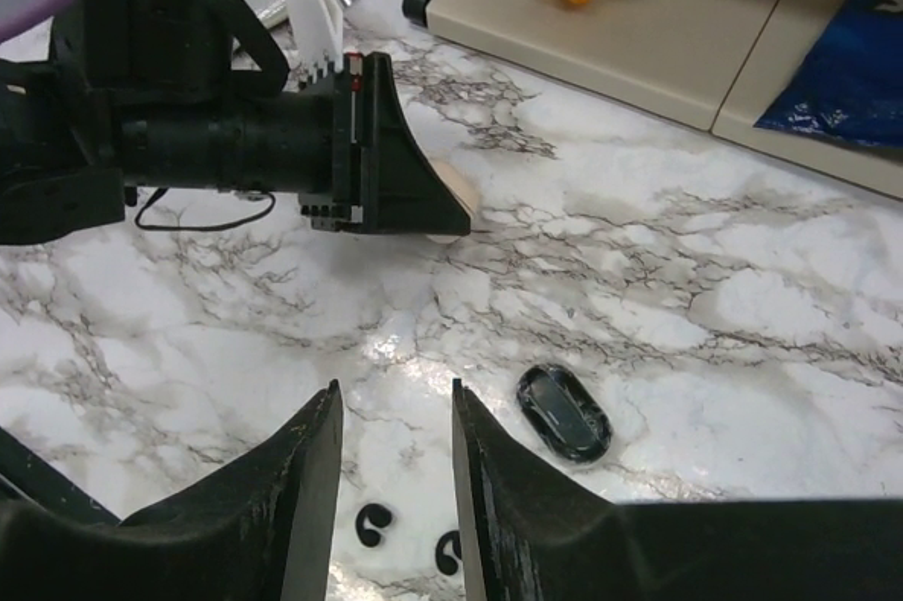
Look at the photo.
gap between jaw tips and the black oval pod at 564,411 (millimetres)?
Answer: 228 millimeters
